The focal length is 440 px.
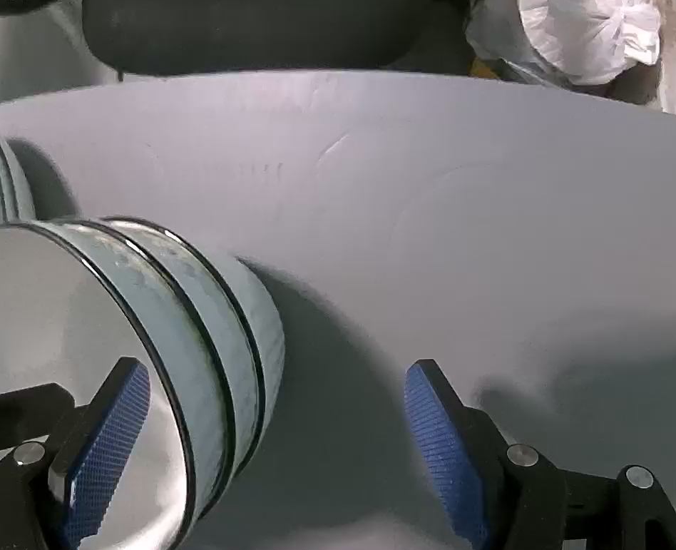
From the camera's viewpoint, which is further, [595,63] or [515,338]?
[595,63]

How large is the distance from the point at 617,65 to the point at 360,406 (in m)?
0.496

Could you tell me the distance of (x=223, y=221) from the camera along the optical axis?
0.182 meters

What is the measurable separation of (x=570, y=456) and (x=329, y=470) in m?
0.107

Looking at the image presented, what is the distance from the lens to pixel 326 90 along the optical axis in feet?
0.545

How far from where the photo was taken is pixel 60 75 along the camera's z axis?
73.6 cm

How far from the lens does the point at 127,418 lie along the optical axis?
0.303 ft

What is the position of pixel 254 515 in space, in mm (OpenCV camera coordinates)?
(-38, 121, 195)

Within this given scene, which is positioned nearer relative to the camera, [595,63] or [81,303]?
[81,303]

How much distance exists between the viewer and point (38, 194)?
0.674 ft

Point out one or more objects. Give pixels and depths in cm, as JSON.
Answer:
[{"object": "white plastic bag", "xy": [588, 14], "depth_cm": 39.5}]

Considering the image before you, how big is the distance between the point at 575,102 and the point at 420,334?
111 millimetres

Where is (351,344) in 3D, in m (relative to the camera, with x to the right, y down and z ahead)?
(0.006, 0.028, 0.176)

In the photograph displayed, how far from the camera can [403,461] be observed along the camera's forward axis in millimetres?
176

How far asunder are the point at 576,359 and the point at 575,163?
0.248 feet

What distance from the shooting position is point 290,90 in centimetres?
16.9

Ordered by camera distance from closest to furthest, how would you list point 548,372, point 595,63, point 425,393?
point 425,393
point 548,372
point 595,63

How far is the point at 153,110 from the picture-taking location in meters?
0.184
